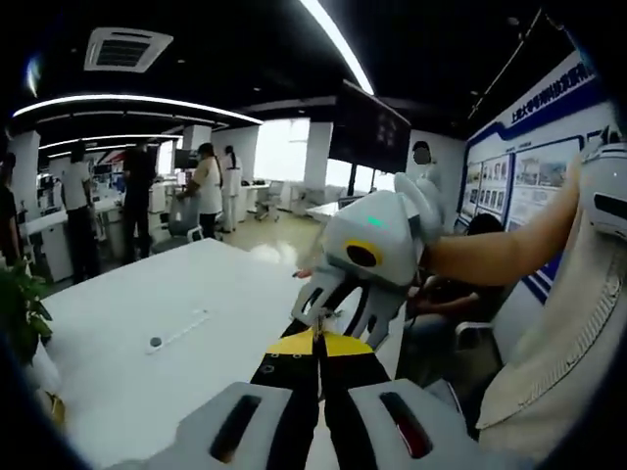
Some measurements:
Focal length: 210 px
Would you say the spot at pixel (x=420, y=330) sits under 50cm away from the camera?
no
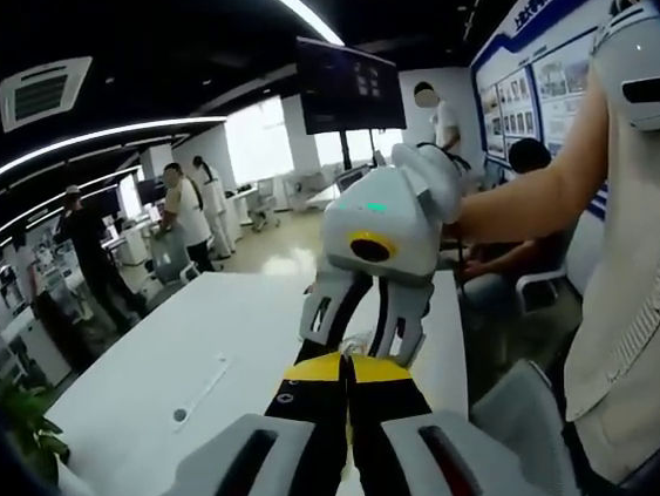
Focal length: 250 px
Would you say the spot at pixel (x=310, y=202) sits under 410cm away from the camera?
yes
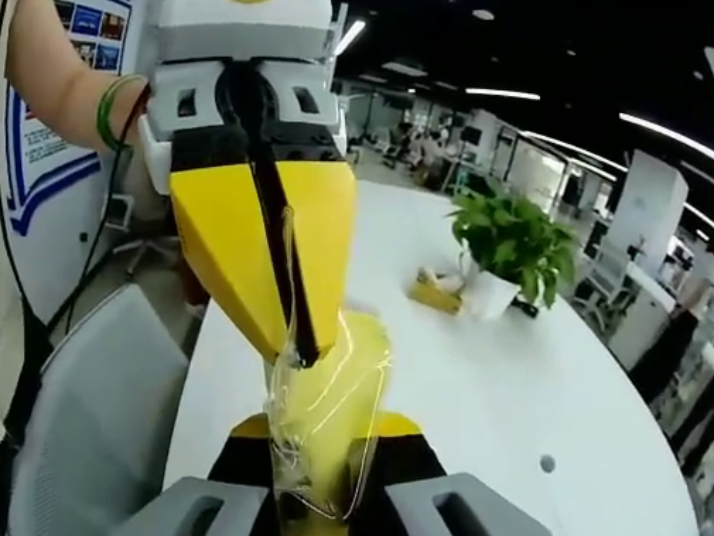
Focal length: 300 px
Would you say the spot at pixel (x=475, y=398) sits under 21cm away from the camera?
no
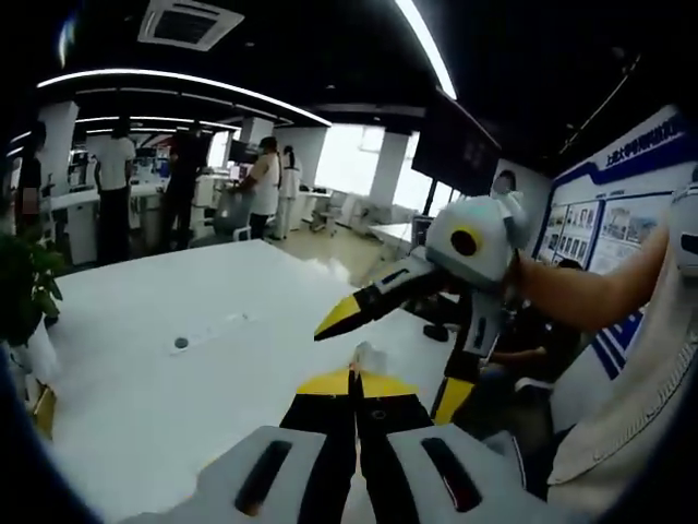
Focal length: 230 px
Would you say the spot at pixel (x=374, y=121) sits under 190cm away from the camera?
no
